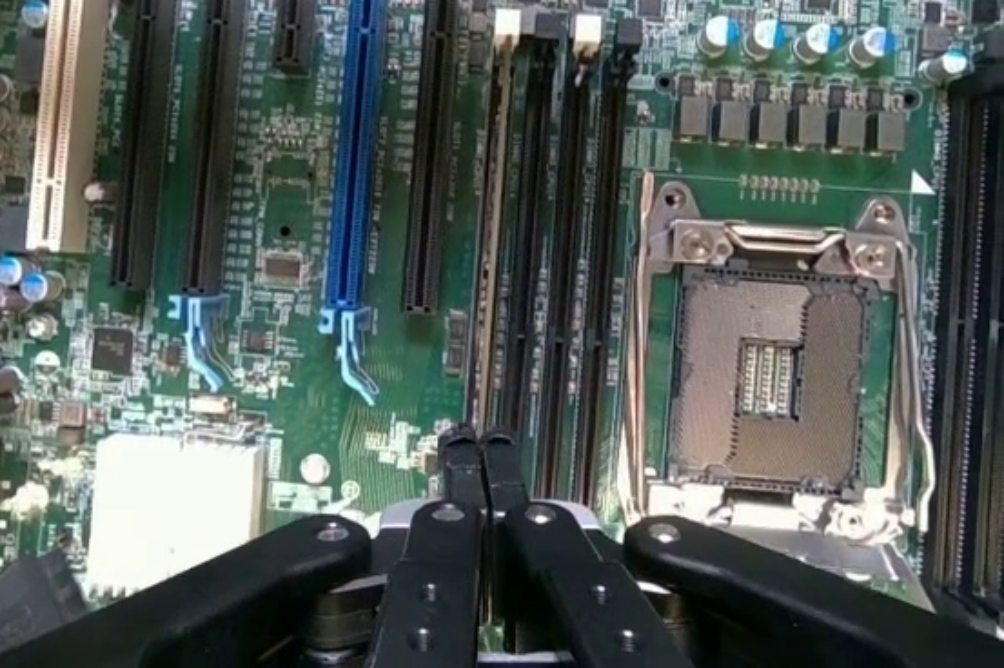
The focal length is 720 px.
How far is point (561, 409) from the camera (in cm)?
19.4
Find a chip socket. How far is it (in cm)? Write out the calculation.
Location: (772, 343)
Edge pixels: (762, 488), (775, 272)
Apparent size = √((775 - 762)² + (488 - 272)²) = 216 px
Real size ≈ 5.8 cm
Distance = focal length · real size / apparent size = 720 · 5.8 / 216 = 19.3 cm
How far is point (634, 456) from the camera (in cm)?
19.3
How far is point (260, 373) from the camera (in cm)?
20.2
